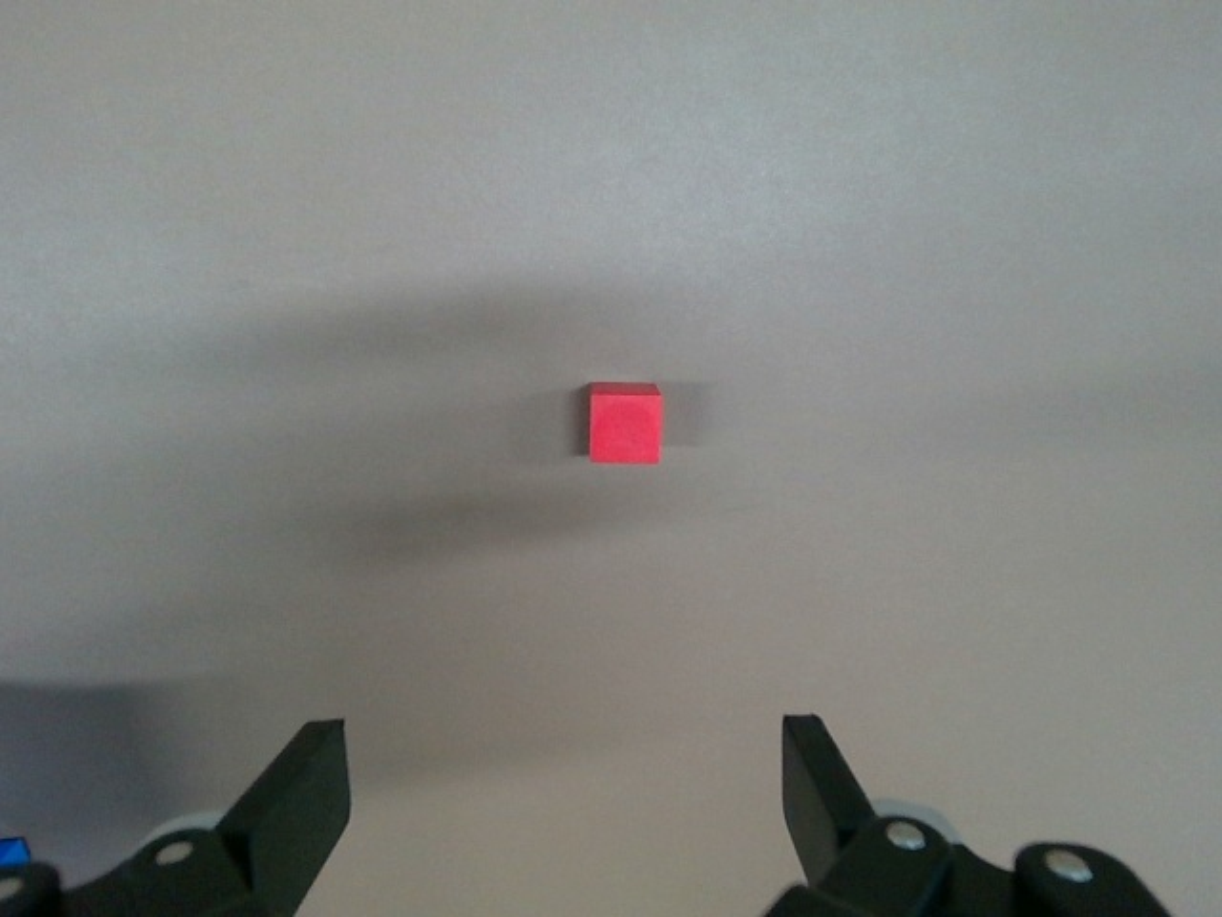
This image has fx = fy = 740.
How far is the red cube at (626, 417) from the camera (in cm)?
37.0
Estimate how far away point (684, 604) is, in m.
0.432
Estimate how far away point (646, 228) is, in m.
0.374
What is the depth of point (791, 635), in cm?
44.1
